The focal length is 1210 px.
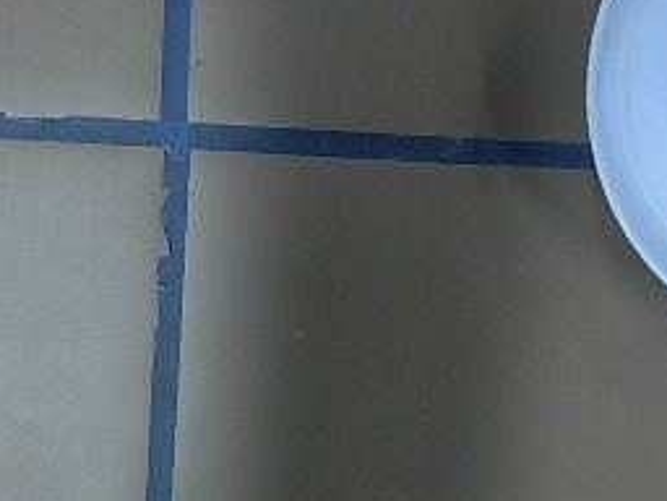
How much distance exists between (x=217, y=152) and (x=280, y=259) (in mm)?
47

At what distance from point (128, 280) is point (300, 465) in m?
0.099

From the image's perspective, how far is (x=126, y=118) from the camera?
17.66 inches

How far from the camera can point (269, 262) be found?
1.516 ft

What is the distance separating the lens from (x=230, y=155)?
453 mm

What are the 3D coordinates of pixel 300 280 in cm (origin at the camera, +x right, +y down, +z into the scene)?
(-1.2, 1.1, 46.4)

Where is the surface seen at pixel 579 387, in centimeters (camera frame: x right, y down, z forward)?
(9.7, 5.3, 47.8)

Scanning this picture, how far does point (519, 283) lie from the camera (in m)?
0.469

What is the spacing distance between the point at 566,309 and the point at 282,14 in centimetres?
15.8

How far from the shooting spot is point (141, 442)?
47.4 cm

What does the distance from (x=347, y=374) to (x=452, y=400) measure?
42 mm

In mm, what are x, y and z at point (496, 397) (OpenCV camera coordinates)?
(64, 57, 478)

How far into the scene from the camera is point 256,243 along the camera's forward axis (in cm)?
46.0

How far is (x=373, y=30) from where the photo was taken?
1.462ft

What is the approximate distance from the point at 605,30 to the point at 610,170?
0.167 feet

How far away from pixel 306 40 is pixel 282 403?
0.140 m

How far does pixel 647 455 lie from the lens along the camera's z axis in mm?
485

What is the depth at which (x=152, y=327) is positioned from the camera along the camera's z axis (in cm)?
46.5
